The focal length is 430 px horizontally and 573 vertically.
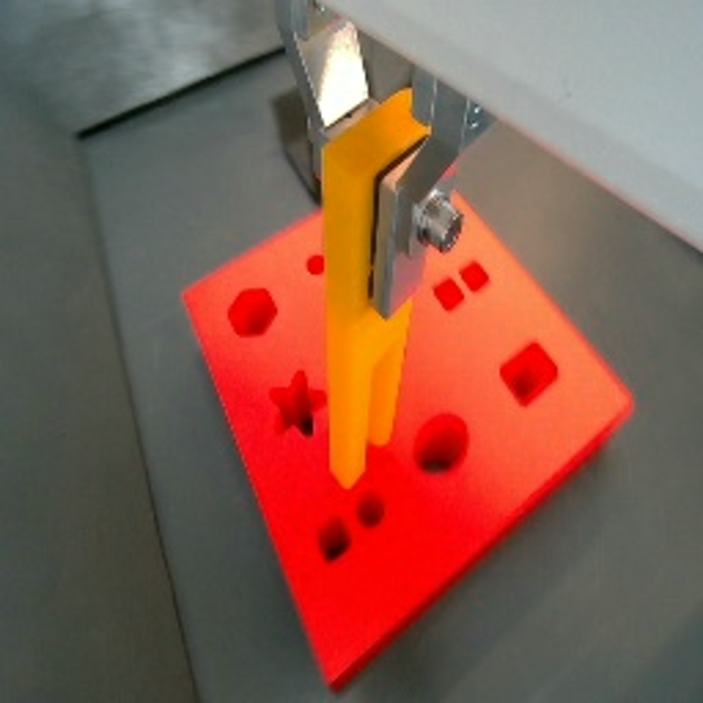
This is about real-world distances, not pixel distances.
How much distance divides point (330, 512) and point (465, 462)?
0.278 feet

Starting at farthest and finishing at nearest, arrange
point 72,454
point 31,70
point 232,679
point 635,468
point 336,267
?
point 31,70
point 635,468
point 72,454
point 232,679
point 336,267

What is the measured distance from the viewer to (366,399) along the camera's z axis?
191 millimetres

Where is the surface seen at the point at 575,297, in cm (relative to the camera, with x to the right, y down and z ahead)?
(20.5, -3.8, 37.7)

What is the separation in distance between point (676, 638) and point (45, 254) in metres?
0.507

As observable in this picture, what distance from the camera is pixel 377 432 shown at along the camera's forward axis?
24.6cm

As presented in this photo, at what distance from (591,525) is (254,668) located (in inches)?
9.20

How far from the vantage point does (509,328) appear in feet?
0.998

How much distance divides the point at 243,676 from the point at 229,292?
0.198 metres

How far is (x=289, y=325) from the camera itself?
1.026ft

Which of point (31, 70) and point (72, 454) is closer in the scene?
point (72, 454)

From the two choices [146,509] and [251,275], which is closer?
[146,509]

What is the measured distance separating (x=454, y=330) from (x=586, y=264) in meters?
0.177

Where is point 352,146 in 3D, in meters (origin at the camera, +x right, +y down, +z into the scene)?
(0.003, -0.043, 0.117)

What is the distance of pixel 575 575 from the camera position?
278 millimetres

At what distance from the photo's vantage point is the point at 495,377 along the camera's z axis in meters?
0.287

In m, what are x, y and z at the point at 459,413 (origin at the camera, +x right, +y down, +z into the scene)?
(0.075, 0.028, 0.276)

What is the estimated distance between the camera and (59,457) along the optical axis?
0.274 m

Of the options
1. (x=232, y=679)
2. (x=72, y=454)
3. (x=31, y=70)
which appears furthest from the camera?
(x=31, y=70)

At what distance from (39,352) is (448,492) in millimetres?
292

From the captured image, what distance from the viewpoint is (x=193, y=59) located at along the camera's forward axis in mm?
532

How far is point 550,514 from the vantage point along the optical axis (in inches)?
11.65

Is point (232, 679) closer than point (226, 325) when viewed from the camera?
Yes
